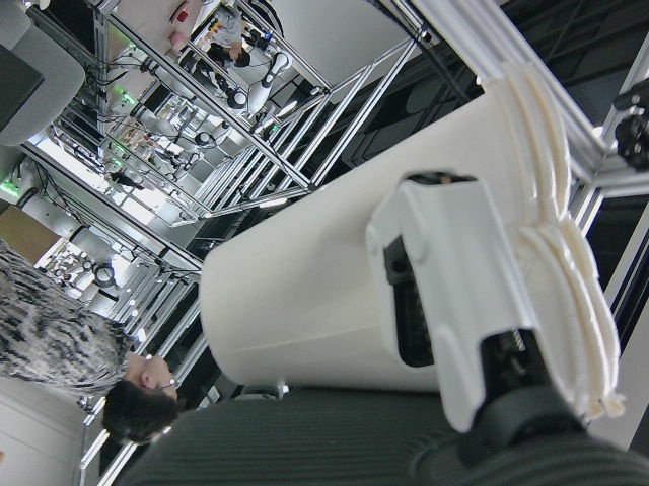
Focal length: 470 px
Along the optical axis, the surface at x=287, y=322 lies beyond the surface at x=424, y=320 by 6 cm.
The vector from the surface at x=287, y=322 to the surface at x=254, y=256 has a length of 3 cm.
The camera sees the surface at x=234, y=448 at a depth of 11 cm.
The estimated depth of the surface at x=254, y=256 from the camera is 16 cm.
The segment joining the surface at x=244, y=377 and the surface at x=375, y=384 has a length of 5 cm.
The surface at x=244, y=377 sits 17 cm from the camera.
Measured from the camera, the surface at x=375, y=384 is 14 cm away.
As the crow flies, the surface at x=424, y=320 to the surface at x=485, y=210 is 3 cm.
